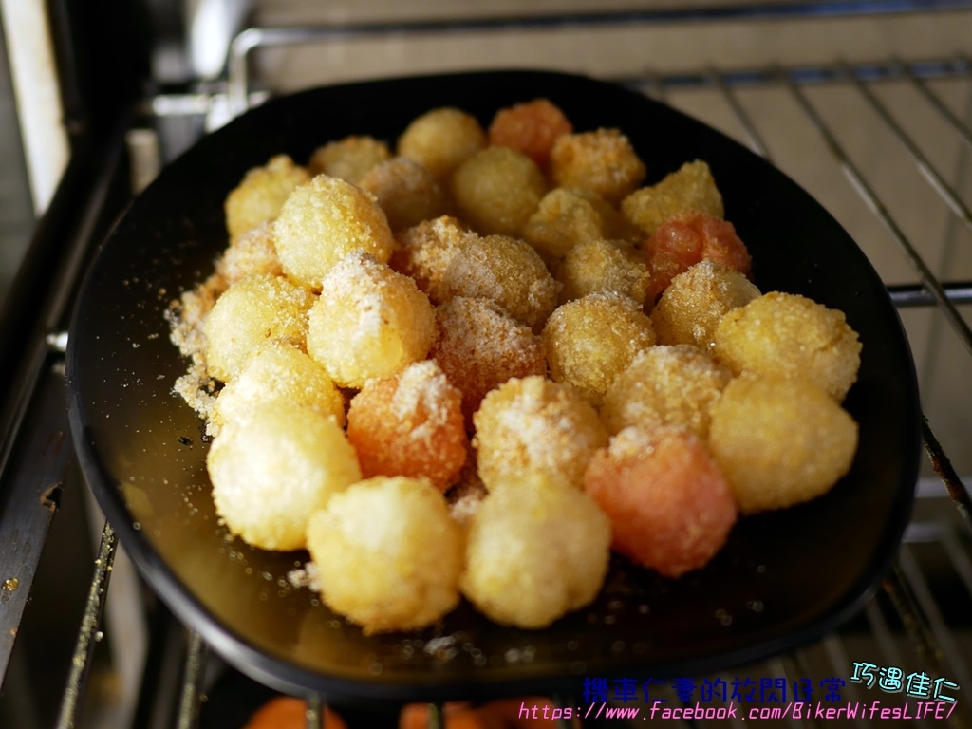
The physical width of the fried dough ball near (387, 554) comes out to 3.0 centimeters.
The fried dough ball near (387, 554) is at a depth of 29.5 centimeters.
